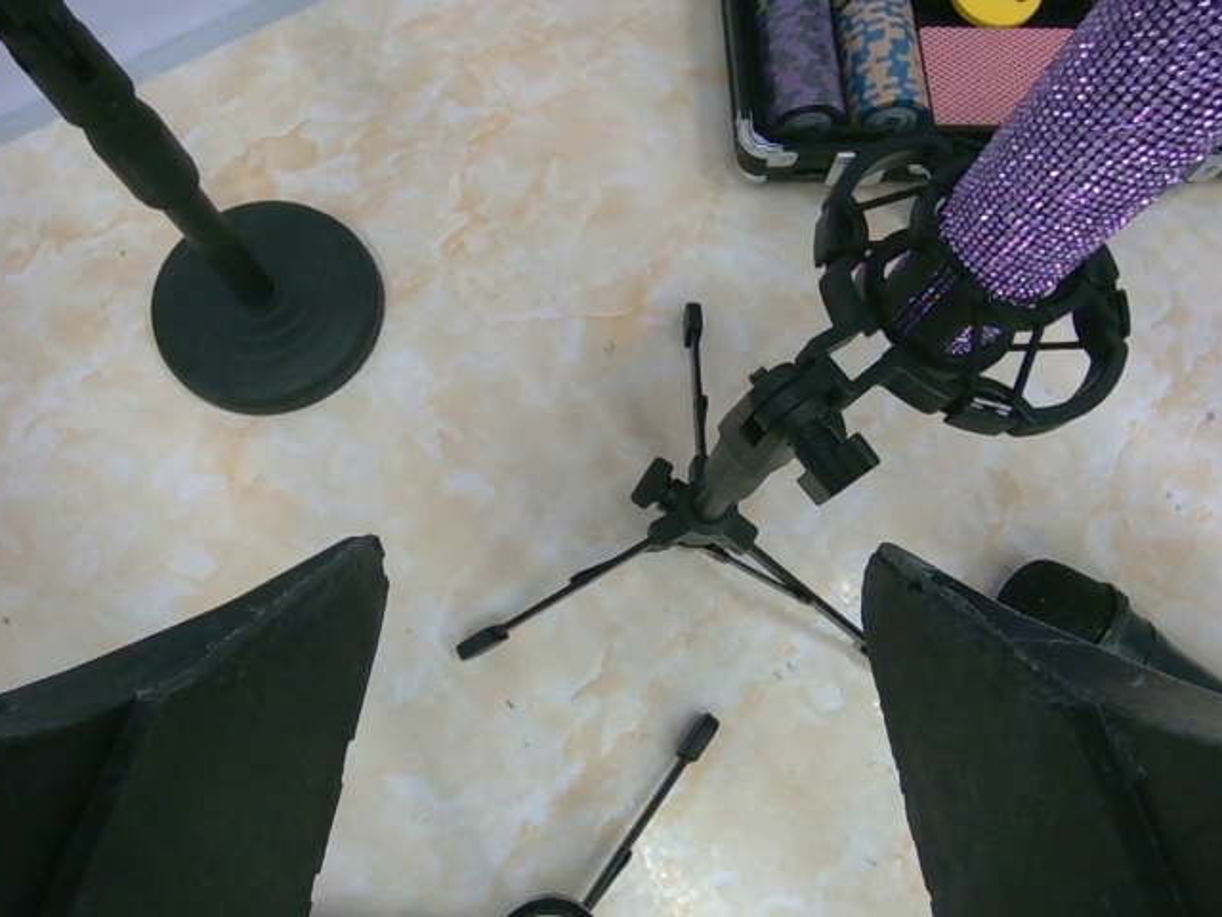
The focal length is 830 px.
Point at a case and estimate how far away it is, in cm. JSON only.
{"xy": [778, 157], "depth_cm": 40.7}
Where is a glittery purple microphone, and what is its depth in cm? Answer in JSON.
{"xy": [1171, 67], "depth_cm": 15.6}
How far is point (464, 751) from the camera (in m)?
0.359
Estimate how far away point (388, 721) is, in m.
0.361
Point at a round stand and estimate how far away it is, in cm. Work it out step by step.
Pixel: (272, 354)
Edges: (174, 372), (364, 246)
Size in pixels = √((364 - 174)² + (372 - 246)²) = 228 px
Physical size ≈ 10.7 cm
Depth = focal length · physical size / size in pixels = 830 · 10.7 / 228 = 39.0 cm
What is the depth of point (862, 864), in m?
0.353
